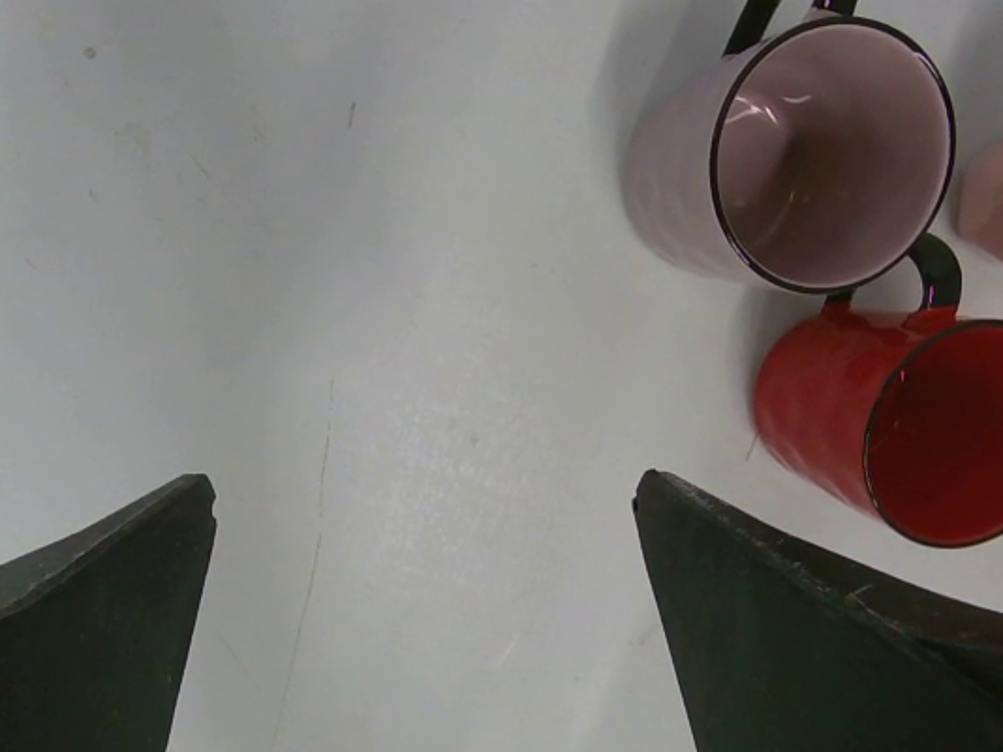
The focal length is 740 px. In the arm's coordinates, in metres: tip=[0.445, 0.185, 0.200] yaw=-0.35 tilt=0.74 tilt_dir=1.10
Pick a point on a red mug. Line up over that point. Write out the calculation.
Red mug: pixel (943, 431)
Where the gripper would land: (384, 380)
Error right in the image ≈ 0.247 m
Error up in the image ≈ -0.025 m
Image right, in the arm's axes = (cos(yaw), sin(yaw)) = (cos(-0.35), sin(-0.35)) = (0.939, -0.343)
Image up, in the arm's axes = (-sin(yaw), cos(yaw)) = (0.343, 0.939)
Move = error right × image right + error up × image up = 0.247 × (0.939, -0.343) + (-0.025) × (0.343, 0.939) = (0.223, -0.108) m
Goal = tip + move = (0.445, 0.185) + (0.223, -0.108) = (0.668, 0.077) m
Distance to move = √(0.223² + (-0.108)²) = 0.248 m
Lined up before moving (within 0.02 m)? 0.248 ≥ 0.02, so no
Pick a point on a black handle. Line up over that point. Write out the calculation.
Black handle: pixel (932, 256)
Where the gripper would land: (384, 380)
Error right in the image ≈ 0.197 m
Error up in the image ≈ 0.050 m
Image right, in the arm's axes = (cos(yaw), sin(yaw)) = (cos(-0.35), sin(-0.35)) = (0.939, -0.343)
Image up, in the arm's axes = (-sin(yaw), cos(yaw)) = (0.343, 0.939)
Move = error right × image right + error up × image up = 0.197 × (0.939, -0.343) + 0.050 × (0.343, 0.939) = (0.202, -0.021) m
Goal = tip + move = (0.445, 0.185) + (0.202, -0.021) = (0.647, 0.164) m
Distance to move = √(0.202² + (-0.021)²) = 0.203 m
Lined up before moving (within 0.02 m)? 0.203 ≥ 0.02, so no
